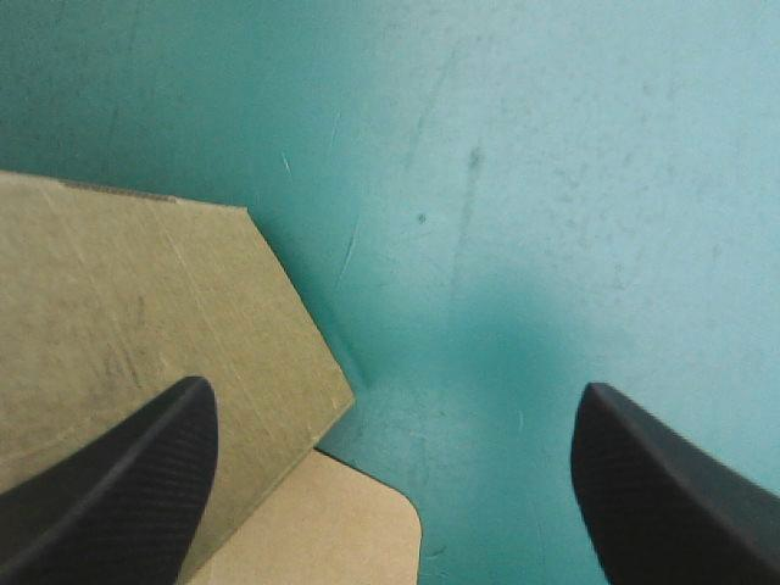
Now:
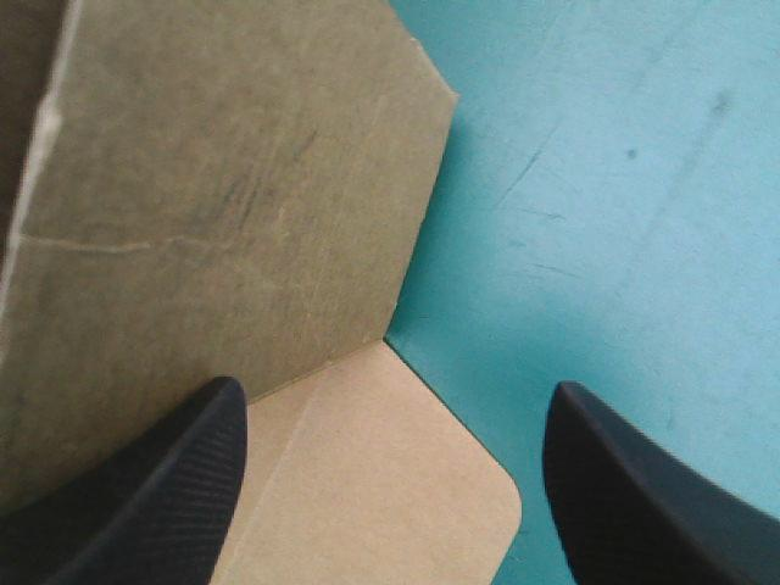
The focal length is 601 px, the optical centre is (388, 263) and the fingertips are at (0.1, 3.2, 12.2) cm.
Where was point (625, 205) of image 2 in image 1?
[431, 259]
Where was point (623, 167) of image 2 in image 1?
[419, 230]
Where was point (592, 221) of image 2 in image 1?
[411, 279]
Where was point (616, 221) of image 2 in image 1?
[428, 274]
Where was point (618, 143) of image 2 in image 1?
[409, 212]
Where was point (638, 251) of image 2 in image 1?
[452, 293]
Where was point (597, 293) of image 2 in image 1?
[433, 336]
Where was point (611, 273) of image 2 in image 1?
[438, 317]
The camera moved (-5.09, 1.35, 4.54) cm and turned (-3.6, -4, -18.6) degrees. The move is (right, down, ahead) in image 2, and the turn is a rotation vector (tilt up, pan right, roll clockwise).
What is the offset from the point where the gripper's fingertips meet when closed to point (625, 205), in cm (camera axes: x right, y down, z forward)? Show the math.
In image 1: (431, 259)
Lens distortion: small
Without the rotation = (431, 259) rotated by (3.6, 4, 18.6) degrees = (478, 243)
Shift in x = 478 - 625 = -147 px
Pixels from centre = 478 - 388 = 90 px
Depth = (focal length · move right - pixels from centre · move ahead) / shift = (601 · (-5.09) - 90 · 4.54) / (-147) = (-3059.09 - 408.6) / (-147) = -3467.69 / (-147) = 23.6 cm
Right of the camera = (x - centre x) · depth / focal length = (625 - 388) · 23.6 / 601 = 9.3 cm
Down from the camera = (y - centre y) · depth / focal length = (205 - 263) · 23.6 / 601 = -2.3 cm
From the fingertips = (right, down, depth) - fingertips = (9.3, -2.3, 23.6) - (0.1, 3.2, 12.2) = (9.2, -5.5, 11.4) cm
If I closed now, would that point be between the fingertips? no
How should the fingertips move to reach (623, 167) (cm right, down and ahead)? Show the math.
In image 1: (419, 230)
Lens distortion: small
Without the rotation = (419, 230) rotated by (3.6, 4, 18.6) degrees = (476, 211)
Shift in x = 476 - 623 = -147 px
Pixels from centre = 476 - 388 = 88 px
Depth = (focal length · move right - pixels from centre · move ahead) / shift = (601 · (-5.09) - 88 · 4.54) / (-147) = (-3059.09 - 399.52) / (-147) = -3458.61 / (-147) = 23.5 cm
Right of the camera = (x - centre x) · depth / focal length = (623 - 388) · 23.5 / 601 = 9.2 cm
Down from the camera = (y - centre y) · depth / focal length = (167 - 263) · 23.5 / 601 = -3.8 cm
From the fingertips = (right, down, depth) - fingertips = (9.2, -3.8, 23.5) - (0.1, 3.2, 12.2) = (9.1, -7.0, 11.3) cm
If I closed now, would that point be between the fingertips? no
